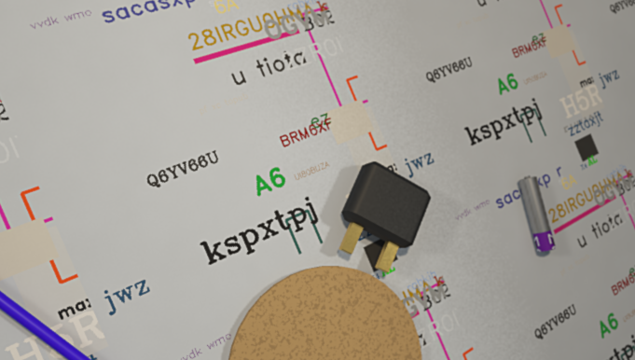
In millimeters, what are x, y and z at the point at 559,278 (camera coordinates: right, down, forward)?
(147, 60, 309)

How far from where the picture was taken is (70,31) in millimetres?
242

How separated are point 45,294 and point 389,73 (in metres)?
0.200

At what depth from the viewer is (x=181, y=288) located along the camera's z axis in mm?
241

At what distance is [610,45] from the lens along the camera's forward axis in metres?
0.349

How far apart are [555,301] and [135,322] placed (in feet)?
0.769

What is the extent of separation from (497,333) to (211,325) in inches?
6.28

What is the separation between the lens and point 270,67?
26.9 centimetres

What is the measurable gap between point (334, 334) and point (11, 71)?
18.9cm

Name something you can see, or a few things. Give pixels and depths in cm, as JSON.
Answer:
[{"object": "battery", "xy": [537, 214], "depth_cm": 29.8}, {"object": "plug", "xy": [383, 211], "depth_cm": 26.1}, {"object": "coaster", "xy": [324, 342], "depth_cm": 25.4}]

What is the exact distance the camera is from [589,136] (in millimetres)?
331

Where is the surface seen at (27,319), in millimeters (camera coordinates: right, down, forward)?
(-117, 57, 216)

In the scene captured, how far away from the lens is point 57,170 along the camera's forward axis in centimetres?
23.2

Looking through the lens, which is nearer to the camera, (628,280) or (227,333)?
(227,333)

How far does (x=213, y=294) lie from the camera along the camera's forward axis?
0.804 feet

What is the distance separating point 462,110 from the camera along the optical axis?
0.303m
